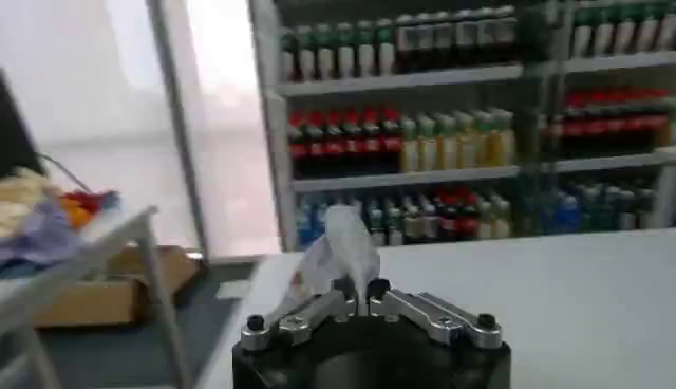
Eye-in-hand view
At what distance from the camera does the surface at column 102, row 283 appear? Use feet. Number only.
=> 5.5
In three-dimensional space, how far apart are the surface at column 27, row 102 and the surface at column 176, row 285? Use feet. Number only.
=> 4.3
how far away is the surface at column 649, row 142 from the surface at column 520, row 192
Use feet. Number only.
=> 1.7
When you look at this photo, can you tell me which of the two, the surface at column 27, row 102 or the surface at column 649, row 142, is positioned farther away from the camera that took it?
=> surface at column 27, row 102
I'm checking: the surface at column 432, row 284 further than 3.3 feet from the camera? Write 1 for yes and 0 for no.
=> 0
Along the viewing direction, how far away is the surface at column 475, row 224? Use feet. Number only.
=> 4.5
